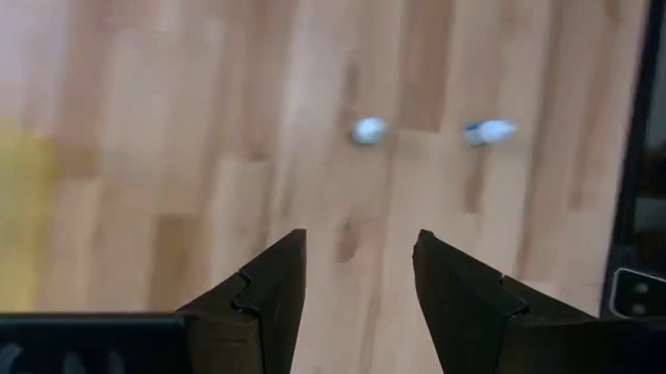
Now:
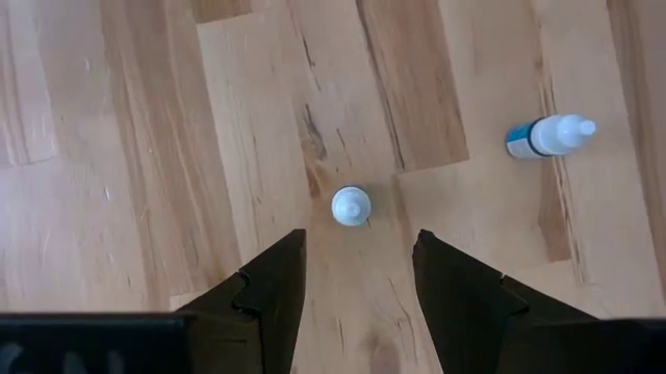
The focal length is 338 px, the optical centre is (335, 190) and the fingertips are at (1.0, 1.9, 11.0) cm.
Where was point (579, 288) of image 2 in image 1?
[477, 234]
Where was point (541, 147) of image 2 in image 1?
[482, 135]
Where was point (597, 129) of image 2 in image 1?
[516, 130]
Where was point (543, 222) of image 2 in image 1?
[468, 187]
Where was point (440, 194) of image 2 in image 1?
[416, 150]
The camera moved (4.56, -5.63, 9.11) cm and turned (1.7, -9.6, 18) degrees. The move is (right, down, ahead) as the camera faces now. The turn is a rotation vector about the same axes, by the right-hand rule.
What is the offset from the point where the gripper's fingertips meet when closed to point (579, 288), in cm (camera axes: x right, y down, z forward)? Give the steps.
Match in image 1: (477, 234)
Lens distortion: small
Without the rotation = (477, 234) rotated by (-1.7, 9.6, -18) degrees = (558, 189)
Shift in y = 189 - 288 = -99 px
Pixels from centre = 189 - 190 = -1 px
Depth = (focal length × move down - pixels from centre × move ahead) / shift = (338 × (-5.63) - (-1) × 9.11) / (-99) = (-1902.94 - (-9.11)) / (-99) = -1893.83 / (-99) = 19.1 cm
Right of the camera = (x - centre x) × depth / focal length = (579 - 335) × 19.1 / 338 = 13.8 cm
Down from the camera = (y - centre y) × depth / focal length = (288 - 190) × 19.1 / 338 = 5.5 cm
Offset = (right, down, depth) - fingertips = (13.8, 5.5, 19.1) - (1.0, 1.9, 11.0) = (12.8, 3.6, 8.1) cm
Is that point where the fingertips would close? no
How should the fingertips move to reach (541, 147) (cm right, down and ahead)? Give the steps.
Match in image 1: (482, 135)
Lens distortion: small
Without the rotation = (482, 135) rotated by (-1.7, 9.6, -18) degrees = (527, 85)
Shift in y = 85 - 147 = -62 px
Pixels from centre = 85 - 190 = -105 px
Depth = (focal length × move down - pixels from centre × move ahead) / shift = (338 × (-5.63) - (-105) × 9.11) / (-62) = (-1902.94 - (-956.55)) / (-62) = -946.39 / (-62) = 15.3 cm
Right of the camera ≈ 9.5 cm
Down from the camera ≈ -2.0 cm
Offset = (right, down, depth) - fingertips = (9.5, -2.0, 15.3) - (1.0, 1.9, 11.0) = (8.5, -3.9, 4.3) cm
Is that point where the fingertips would close? no
